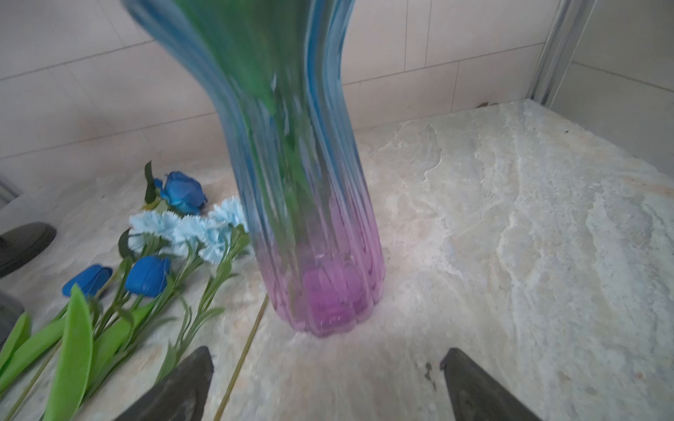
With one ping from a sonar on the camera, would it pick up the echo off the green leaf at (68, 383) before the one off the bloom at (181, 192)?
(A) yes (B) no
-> A
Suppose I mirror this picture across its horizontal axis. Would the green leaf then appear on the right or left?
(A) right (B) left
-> B
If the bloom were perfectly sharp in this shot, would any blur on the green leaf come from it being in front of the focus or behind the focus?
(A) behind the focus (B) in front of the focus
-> B
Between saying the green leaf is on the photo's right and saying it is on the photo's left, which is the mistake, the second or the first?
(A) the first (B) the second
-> A
